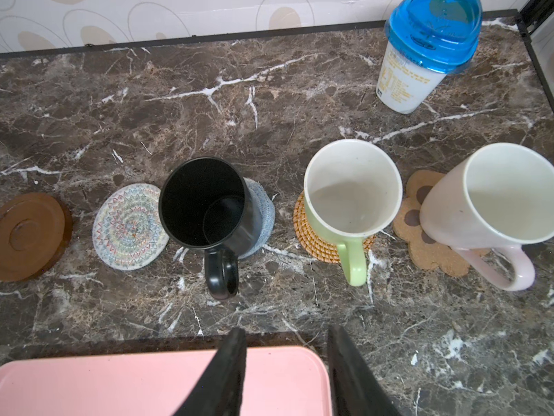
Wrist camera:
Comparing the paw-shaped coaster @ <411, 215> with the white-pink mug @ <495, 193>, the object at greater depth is the paw-shaped coaster.
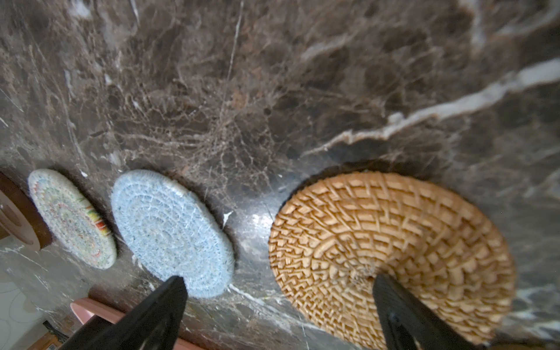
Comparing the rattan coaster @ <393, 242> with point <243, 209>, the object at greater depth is point <243, 209>.
